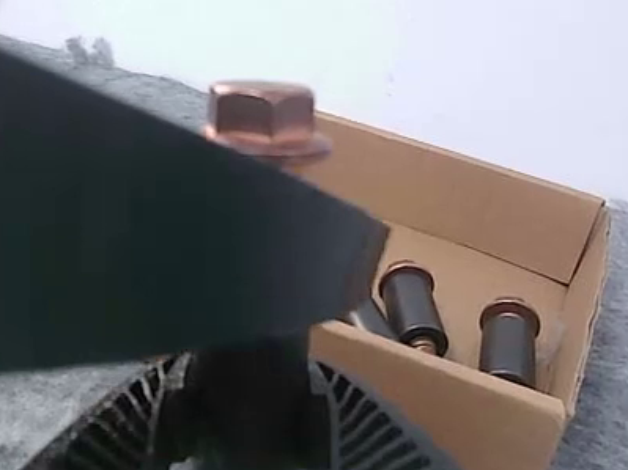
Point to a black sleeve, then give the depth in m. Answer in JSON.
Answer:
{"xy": [246, 451], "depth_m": 0.112}

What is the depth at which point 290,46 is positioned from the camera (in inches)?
18.01

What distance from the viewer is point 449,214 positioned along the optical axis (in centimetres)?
34.6

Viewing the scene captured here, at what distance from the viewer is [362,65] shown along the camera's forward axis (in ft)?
1.469

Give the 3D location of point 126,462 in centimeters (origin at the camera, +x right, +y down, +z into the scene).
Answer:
(-2.5, 3.1, 9.6)

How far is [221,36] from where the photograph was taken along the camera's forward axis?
47.1 centimetres

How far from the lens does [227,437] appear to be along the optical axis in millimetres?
112

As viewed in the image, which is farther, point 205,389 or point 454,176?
point 454,176

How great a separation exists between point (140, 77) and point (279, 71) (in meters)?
0.104

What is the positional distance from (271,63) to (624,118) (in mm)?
215

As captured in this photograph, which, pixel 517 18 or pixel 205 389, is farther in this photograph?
pixel 517 18

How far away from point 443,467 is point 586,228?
0.251 meters

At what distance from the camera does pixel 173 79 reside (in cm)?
49.9

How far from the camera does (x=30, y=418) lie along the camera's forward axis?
21.6cm

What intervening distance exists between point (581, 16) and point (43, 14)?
366mm

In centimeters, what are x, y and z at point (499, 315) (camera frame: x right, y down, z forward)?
(6.9, 3.0, 27.2)

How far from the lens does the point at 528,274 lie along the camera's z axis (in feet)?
1.104

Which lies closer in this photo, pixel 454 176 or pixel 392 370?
pixel 392 370
